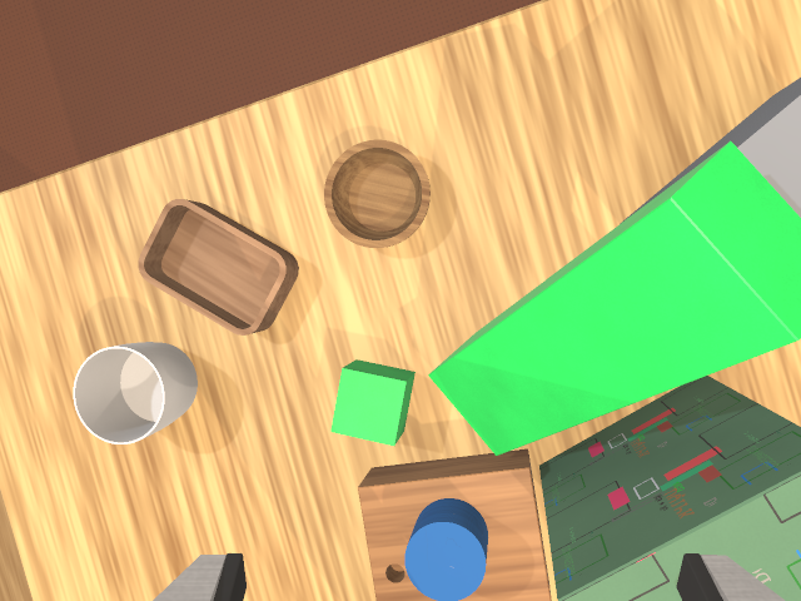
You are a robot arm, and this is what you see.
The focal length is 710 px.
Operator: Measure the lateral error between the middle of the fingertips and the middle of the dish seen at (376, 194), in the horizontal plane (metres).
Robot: roughly 0.10 m
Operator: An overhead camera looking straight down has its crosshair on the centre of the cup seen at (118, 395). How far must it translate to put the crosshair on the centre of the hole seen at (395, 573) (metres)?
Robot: roughly 0.17 m
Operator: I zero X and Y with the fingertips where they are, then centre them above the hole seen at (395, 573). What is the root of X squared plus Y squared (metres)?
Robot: roughly 0.12 m
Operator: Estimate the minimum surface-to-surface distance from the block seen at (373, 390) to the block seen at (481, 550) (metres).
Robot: roughly 0.02 m
